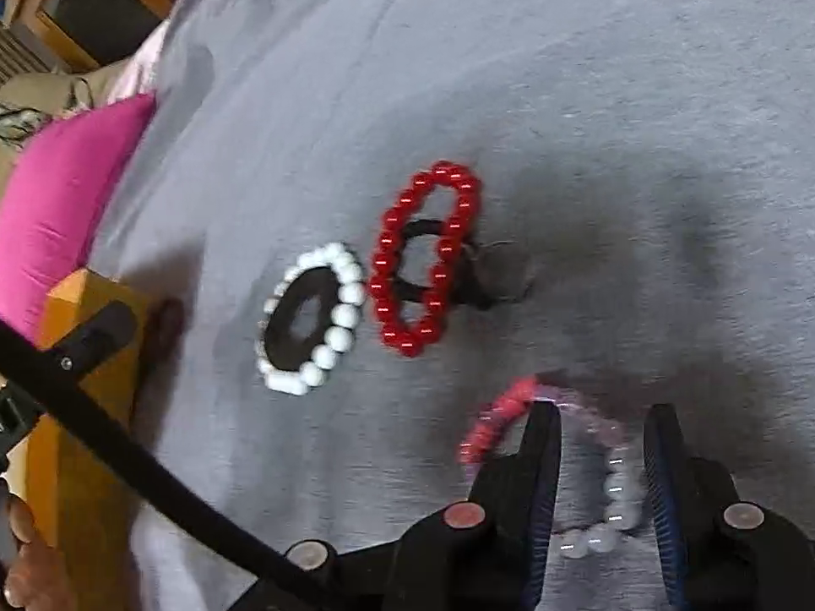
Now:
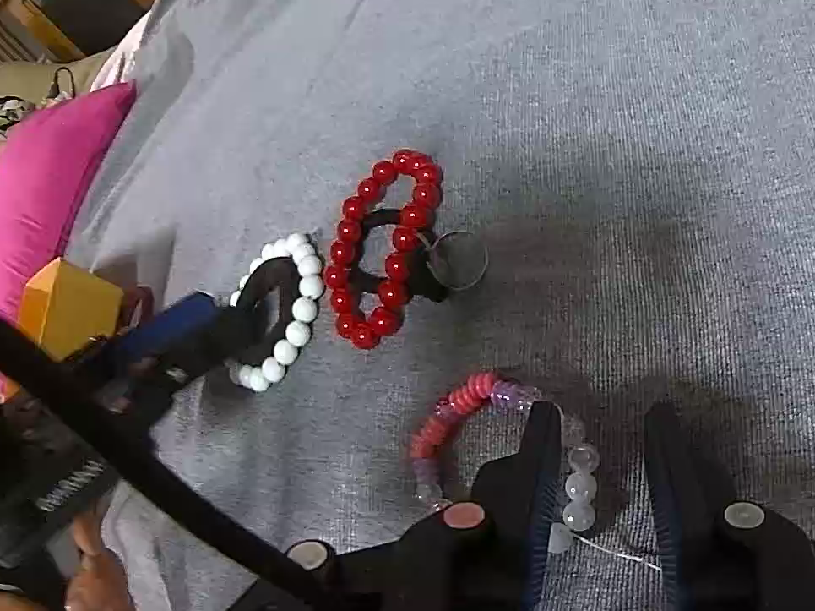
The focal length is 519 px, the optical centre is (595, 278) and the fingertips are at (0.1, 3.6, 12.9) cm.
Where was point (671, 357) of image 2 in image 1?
[712, 359]
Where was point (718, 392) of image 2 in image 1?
[756, 393]
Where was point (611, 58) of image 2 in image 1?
[644, 69]
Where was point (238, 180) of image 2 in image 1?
[269, 190]
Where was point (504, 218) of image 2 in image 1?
[546, 227]
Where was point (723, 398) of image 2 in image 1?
[761, 398]
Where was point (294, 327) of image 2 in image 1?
[334, 332]
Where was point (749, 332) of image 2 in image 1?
[787, 334]
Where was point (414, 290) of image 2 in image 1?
[458, 299]
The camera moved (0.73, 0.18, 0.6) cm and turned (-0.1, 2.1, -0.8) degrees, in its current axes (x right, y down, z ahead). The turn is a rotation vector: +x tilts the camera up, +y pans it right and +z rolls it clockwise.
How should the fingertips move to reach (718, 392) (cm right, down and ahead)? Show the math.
In image 1: (756, 393)
Lens distortion: too large to triangulate
Depth ~ 12.9 cm
Right of the camera ~ 3.2 cm
Down from the camera ~ 2.9 cm
Offset = (right, down, depth) - fingertips = (3.2, 2.9, 12.9) - (0.1, 3.6, 12.9) = (3.1, -0.7, 0.0) cm
Between the fingers? maybe
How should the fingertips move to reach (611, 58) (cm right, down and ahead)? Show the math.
In image 1: (644, 69)
Lens distortion: too large to triangulate
Depth ~ 19.0 cm
Right of the camera ~ 0.6 cm
Down from the camera ~ -8.6 cm
Offset = (right, down, depth) - fingertips = (0.6, -8.6, 19.0) - (0.1, 3.6, 12.9) = (0.5, -12.2, 6.1) cm
Between the fingers? no
